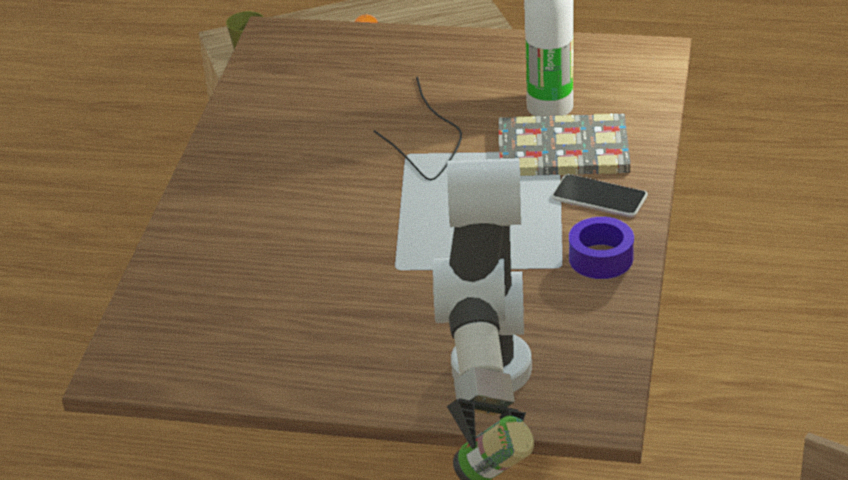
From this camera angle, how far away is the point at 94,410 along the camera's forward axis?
2.805m

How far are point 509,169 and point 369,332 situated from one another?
0.491 metres

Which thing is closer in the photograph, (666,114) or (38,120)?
(666,114)

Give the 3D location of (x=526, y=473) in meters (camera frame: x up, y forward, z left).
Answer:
(-0.500, 3.787, -0.220)

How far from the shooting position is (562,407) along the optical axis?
272.5 cm

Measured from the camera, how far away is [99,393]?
280.6cm

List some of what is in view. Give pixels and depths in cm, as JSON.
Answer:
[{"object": "phone", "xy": [599, 195], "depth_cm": 313.1}]

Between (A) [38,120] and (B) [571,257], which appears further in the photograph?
(A) [38,120]

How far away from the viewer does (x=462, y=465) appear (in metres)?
2.503

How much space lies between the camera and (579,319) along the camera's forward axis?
9.464 feet

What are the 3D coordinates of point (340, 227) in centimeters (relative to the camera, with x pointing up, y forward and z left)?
(2.2, 311.3, 14.7)

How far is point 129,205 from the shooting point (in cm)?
462.5

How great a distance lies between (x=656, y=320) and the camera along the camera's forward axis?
2.874 meters

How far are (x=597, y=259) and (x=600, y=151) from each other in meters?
0.341

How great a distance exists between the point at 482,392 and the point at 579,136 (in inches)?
34.51

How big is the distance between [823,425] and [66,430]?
5.506 ft

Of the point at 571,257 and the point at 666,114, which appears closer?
the point at 571,257

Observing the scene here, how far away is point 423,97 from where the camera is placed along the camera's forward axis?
3413mm
